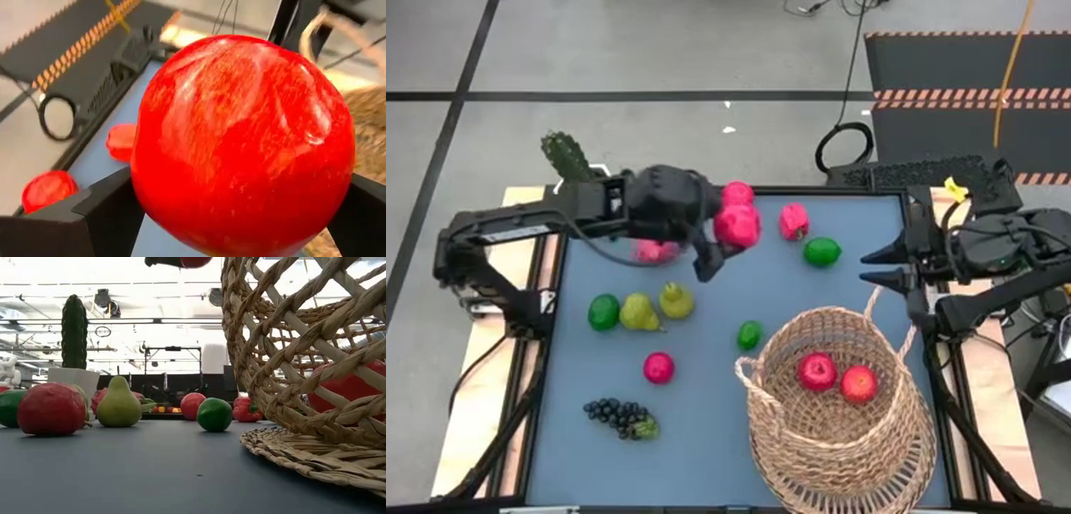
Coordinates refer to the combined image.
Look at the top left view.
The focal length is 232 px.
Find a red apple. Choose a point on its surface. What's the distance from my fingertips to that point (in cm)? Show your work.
Where the fingertips would meet: pixel (230, 171), depth ≈ 11.0 cm
Red apple: pixel (242, 143), depth ≈ 6.3 cm
Ahead = object depth - fingertip depth = 6.3 - 11.0 = -4.7 cm
Right of the fingertips ≈ -0.1 cm
Down from the fingertips ≈ -1.5 cm
Total distance = sqrt(ahead^2 + right^2 + down^2) = sqrt((-4.7)^2 + (-0.1)^2 + (-1.5)^2) = 4.9 cm
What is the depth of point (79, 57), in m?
1.862
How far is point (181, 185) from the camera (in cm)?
6.6
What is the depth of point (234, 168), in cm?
6.3
